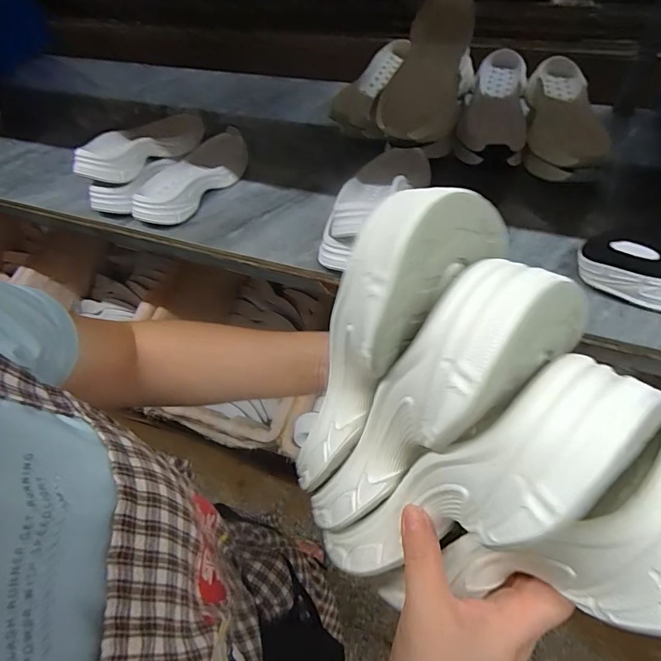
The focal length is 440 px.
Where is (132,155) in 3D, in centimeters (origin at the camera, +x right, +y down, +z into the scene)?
(-32.9, -29.2, 72.9)

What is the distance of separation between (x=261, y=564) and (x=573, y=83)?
0.89 meters

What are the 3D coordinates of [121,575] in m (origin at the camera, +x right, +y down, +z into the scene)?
(-0.100, 0.117, 0.208)

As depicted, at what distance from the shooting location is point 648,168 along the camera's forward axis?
727 millimetres

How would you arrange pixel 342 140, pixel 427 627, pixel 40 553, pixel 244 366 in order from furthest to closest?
pixel 342 140
pixel 244 366
pixel 427 627
pixel 40 553

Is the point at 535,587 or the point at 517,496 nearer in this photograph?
the point at 517,496

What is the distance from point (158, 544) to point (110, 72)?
1379 millimetres

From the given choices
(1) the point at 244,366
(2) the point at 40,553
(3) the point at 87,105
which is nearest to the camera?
(2) the point at 40,553

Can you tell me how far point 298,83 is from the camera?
108.1 centimetres

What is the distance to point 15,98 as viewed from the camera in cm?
118.7

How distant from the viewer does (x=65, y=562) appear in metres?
0.20

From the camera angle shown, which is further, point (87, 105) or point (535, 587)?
point (87, 105)

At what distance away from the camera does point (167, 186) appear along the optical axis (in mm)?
748

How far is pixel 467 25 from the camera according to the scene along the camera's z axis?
67.2 centimetres

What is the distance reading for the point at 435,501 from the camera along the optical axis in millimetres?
239

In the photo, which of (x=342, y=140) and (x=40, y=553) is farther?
(x=342, y=140)

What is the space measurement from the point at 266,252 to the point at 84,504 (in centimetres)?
48.7

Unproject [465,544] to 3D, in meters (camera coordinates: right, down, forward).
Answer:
(0.079, 0.125, 0.256)

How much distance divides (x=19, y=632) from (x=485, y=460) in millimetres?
211

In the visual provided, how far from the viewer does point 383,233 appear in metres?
0.21

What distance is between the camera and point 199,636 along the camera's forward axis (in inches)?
9.55

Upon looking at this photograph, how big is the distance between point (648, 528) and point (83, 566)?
24.8cm

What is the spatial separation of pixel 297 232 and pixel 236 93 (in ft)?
2.00
